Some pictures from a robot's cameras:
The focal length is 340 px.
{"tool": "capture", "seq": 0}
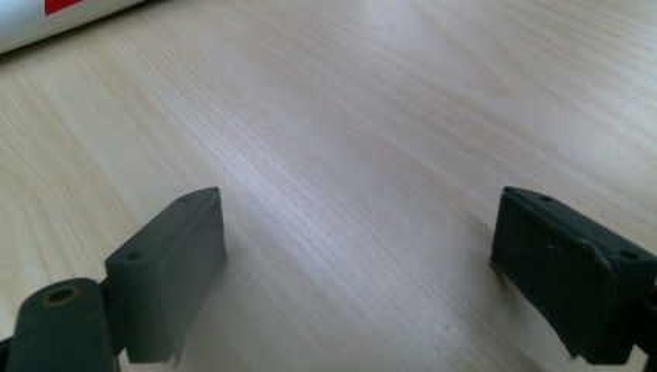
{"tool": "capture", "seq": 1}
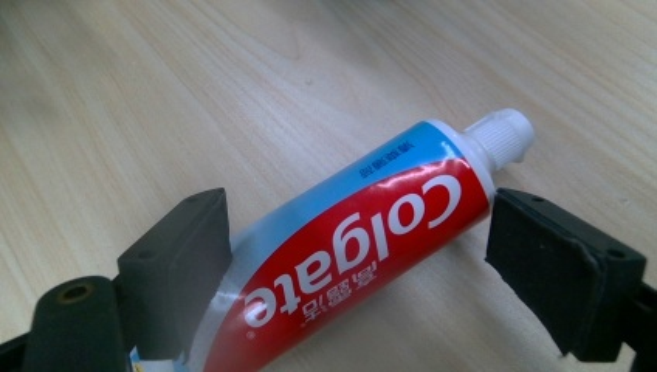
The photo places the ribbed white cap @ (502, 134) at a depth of 11.2 cm.
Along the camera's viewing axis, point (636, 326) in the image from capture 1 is 6.1 cm out.
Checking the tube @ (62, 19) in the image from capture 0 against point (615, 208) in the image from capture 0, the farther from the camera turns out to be the tube @ (62, 19) in the image from capture 0.
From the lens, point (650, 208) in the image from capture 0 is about 11.2 cm away.
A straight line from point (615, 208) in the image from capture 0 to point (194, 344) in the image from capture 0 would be 14.0 cm long.
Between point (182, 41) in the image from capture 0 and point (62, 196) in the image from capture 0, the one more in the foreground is point (62, 196) in the image from capture 0.
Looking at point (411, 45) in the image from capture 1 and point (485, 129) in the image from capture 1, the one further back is point (411, 45) in the image from capture 1.
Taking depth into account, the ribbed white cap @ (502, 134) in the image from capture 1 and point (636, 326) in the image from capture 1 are 6.7 cm apart.
